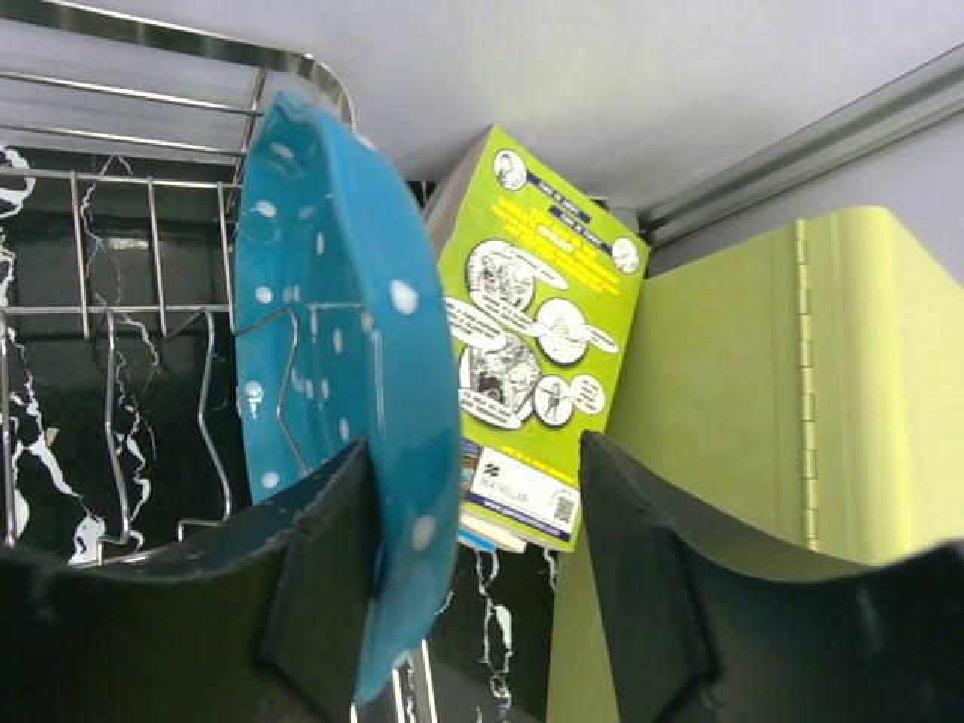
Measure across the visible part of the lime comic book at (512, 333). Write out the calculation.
Real span ~ 20.3 cm
Endpoints: (466, 523), (553, 171)
Span in the image = sqrt((553 - 466)**2 + (523 - 171)**2) = 363 px
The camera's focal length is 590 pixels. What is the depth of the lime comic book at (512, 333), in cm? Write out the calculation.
Depth = focal length * real span / span in the image = 590 * 20.3 / 363 = 33.0 cm
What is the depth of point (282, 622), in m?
0.08
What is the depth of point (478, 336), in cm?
29.8
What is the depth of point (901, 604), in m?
0.04
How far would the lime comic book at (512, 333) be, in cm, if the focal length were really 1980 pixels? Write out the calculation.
Depth = focal length * real span / span in the image = 1980 * 20.3 / 363 = 110.7 cm
